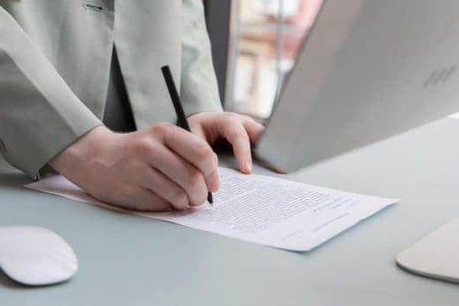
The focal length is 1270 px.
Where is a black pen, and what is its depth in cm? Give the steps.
Pixel: (179, 108)
Edges: (163, 66), (212, 205)
Apparent size = √((212 - 163)² + (205 - 66)²) = 147 px
True size ≈ 13.4 cm
Depth = focal length · true size / apparent size = 1270 · 13.4 / 147 = 115.8 cm
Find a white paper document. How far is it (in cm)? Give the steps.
Pixel: (259, 210)
Edges: (25, 186), (395, 202)
Apparent size = √((395 - 25)² + (202 - 186)²) = 370 px
True size ≈ 32.5 cm
Depth = focal length · true size / apparent size = 1270 · 32.5 / 370 = 111.6 cm
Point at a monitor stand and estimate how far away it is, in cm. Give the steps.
Pixel: (434, 254)
Edges: (406, 270), (458, 239)
Apparent size = √((458 - 406)² + (270 - 239)²) = 61 px
True size ≈ 4.8 cm
Depth = focal length · true size / apparent size = 1270 · 4.8 / 61 = 99.9 cm
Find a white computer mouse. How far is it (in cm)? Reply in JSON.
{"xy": [28, 253], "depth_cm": 94.9}
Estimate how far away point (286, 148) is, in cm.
91.0
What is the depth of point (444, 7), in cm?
92.3
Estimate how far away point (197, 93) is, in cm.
145.2
